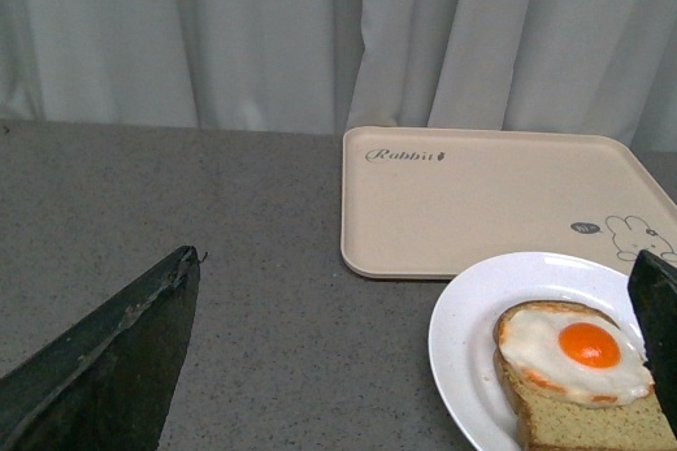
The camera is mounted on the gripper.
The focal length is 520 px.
**Question:** Compute the x-y correction (gripper frame, no approach) needed to point the gripper at the plate at [468, 325].
**Answer:** 7.5 centimetres right, then 24.6 centimetres down

**Question:** What distance separates the plate at [468, 325] from the camera?
**Answer:** 41.2 centimetres

